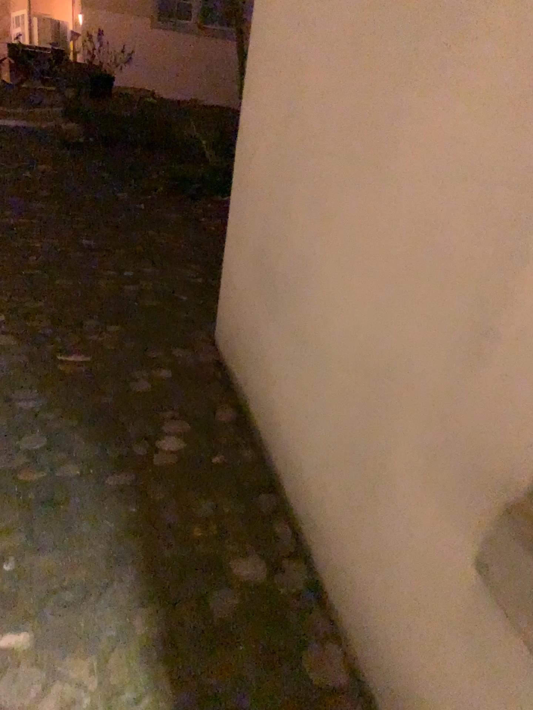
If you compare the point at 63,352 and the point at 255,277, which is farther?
the point at 63,352

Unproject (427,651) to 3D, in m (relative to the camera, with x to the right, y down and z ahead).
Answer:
(0.29, 0.54, 1.05)

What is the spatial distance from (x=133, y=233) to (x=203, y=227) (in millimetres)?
556

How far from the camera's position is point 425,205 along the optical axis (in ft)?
3.38

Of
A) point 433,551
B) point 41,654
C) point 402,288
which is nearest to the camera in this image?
point 433,551

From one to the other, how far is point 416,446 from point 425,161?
51 centimetres

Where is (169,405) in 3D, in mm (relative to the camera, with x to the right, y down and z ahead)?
(-350, 210, 2143)

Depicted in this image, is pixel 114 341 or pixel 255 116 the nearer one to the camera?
pixel 255 116

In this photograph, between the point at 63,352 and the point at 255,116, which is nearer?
the point at 255,116

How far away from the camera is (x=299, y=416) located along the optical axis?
5.31 feet

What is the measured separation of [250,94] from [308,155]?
625 mm

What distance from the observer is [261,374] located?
194cm

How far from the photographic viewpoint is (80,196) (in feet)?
14.3

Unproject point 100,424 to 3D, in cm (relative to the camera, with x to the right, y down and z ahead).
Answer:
(-56, 26, 198)

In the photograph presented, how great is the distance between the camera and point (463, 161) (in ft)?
3.04

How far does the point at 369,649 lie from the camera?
1.26m

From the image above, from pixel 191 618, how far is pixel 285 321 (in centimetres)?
81

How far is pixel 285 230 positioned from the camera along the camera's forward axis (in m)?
1.70

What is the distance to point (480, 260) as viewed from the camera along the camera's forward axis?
0.89 meters

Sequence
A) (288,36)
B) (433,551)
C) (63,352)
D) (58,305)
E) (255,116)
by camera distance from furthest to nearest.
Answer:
(58,305) > (63,352) > (255,116) > (288,36) > (433,551)

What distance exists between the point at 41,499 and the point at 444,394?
119 cm

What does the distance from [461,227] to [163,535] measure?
1.13 metres

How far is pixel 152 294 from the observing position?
301cm
